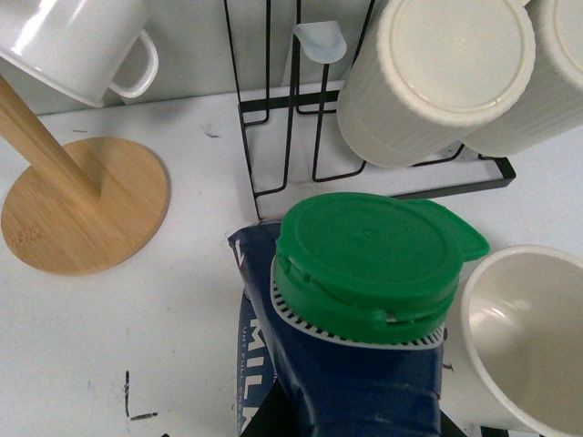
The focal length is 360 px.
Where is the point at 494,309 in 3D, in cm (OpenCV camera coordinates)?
(14.7, 6.2, 26.2)

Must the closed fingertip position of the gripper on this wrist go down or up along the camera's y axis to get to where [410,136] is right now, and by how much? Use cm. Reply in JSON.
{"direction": "up", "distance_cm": 6.6}

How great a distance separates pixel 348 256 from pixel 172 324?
21.4 centimetres

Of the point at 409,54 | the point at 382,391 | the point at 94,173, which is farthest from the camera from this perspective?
the point at 94,173

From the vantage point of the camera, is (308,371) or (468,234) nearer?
(308,371)

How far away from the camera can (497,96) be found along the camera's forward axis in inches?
6.35

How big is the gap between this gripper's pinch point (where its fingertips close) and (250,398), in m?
0.047

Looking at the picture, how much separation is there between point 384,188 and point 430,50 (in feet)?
0.513

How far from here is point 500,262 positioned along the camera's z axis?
0.195m

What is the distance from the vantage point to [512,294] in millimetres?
241

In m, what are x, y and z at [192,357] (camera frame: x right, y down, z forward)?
(-0.067, 0.089, 0.244)

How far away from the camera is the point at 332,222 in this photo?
0.257ft

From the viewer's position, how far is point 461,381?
18.5cm

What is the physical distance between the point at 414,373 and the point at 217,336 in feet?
0.681

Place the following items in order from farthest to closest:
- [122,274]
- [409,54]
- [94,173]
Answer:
[94,173], [122,274], [409,54]

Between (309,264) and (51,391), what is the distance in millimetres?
248

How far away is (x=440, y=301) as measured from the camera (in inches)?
2.72

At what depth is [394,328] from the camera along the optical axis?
0.067m

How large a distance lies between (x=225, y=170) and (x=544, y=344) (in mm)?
266

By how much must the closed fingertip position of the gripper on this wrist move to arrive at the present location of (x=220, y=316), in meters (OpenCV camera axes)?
(-0.059, 0.044, 0.155)

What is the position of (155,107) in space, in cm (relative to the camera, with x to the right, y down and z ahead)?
(-13.0, -11.1, 34.5)

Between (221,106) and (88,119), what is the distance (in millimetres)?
123

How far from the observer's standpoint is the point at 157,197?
0.942 ft

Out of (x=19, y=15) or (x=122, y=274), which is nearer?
(x=19, y=15)

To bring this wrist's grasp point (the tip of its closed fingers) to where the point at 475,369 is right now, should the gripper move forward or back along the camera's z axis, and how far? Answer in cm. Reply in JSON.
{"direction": "forward", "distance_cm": 6.2}

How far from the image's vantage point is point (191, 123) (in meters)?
0.338

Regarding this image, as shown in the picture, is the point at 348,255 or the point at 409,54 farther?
the point at 409,54
